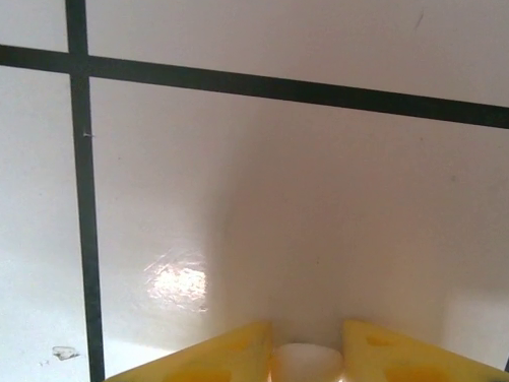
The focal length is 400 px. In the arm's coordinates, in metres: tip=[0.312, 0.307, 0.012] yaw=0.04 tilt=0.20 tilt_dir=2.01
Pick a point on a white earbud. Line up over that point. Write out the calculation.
White earbud: pixel (301, 378)
Where the gripper would land: (307, 342)
Gap right in the image ~ -0.001 m
Gap up in the image ~ -0.005 m
Image right, in the arm's axes = (cos(yaw), sin(yaw)) = (cos(0.04), sin(0.04)) = (0.999, 0.040)
Image up, in the arm's axes = (-sin(yaw), cos(yaw)) = (-0.040, 0.999)
Move = gap right * image right + gap up * image up = -0.001 * (0.999, 0.040) + (-0.005) * (-0.040, 0.999) = (-0.001, -0.005) m
Goal = tip + move = (0.312, 0.307) + (-0.001, -0.005) = (0.311, 0.302) m
Distance to move = sqrt((-0.001)**2 + (-0.005)**2) = 0.005 m
Already lined up (within 0.02 m)? 0.005 < 0.02, so yes
